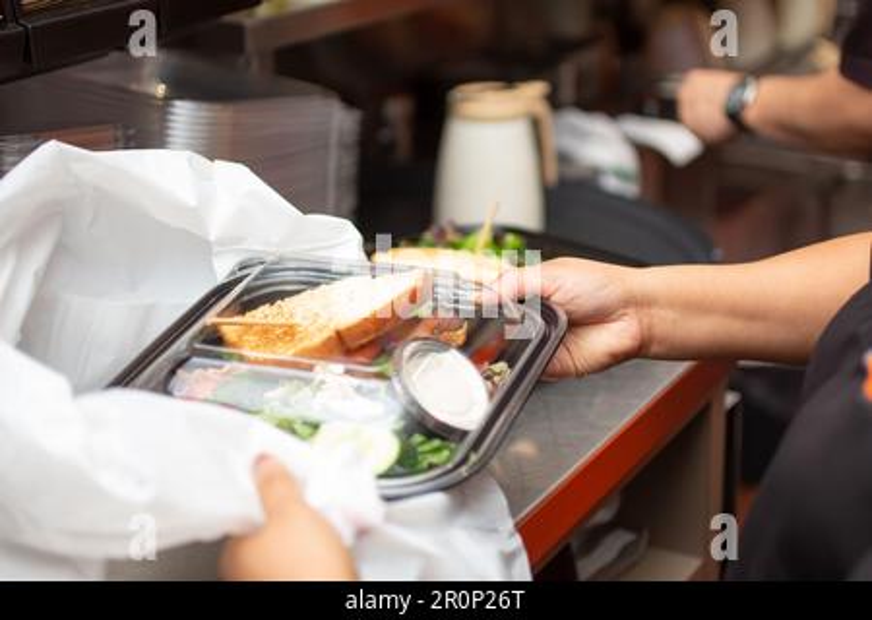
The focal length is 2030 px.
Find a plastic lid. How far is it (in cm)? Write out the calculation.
Pixel: (440, 388)
Edges: (404, 345), (477, 427)
Span in pixels = √((477 − 404)² + (427 − 345)²) = 110 px
Actual span ≈ 6.4 cm
Depth = focal length × actual span / span in pixels = 2030 × 6.4 / 110 = 118.1 cm
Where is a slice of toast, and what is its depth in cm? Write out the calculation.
Pixel: (332, 316)
Edges: (225, 343), (429, 287)
Span in pixels = √((429 − 225)² + (343 − 287)²) = 212 px
Actual span ≈ 12.8 cm
Depth = focal length × actual span / span in pixels = 2030 × 12.8 / 212 = 122.6 cm
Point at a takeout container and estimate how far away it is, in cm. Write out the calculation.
Pixel: (351, 376)
Edges: (146, 349), (533, 384)
Span in pixels = √((533 − 146)² + (384 − 349)²) = 389 px
Actual span ≈ 22.8 cm
Depth = focal length × actual span / span in pixels = 2030 × 22.8 / 389 = 119.0 cm
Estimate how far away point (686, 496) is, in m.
1.69
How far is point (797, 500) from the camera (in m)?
1.10
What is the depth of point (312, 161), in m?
1.57
